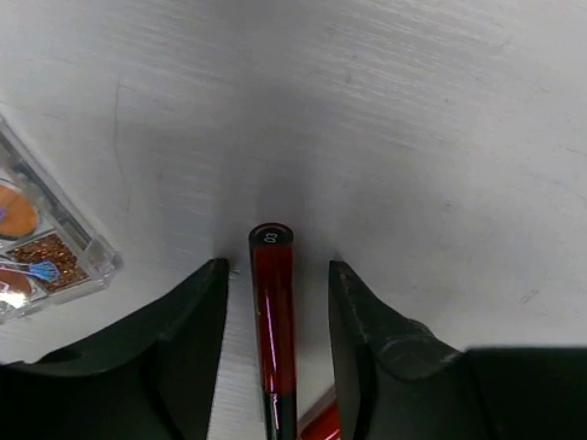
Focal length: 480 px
sensor-to-black cap seen at (280, 420) distance (cm): 18
sensor-to-point at (216, 411) distance (cm): 20
sensor-to-point at (57, 320) distance (cm): 17
sensor-to-point at (236, 223) distance (cm): 14
sensor-to-point at (504, 198) distance (cm): 13
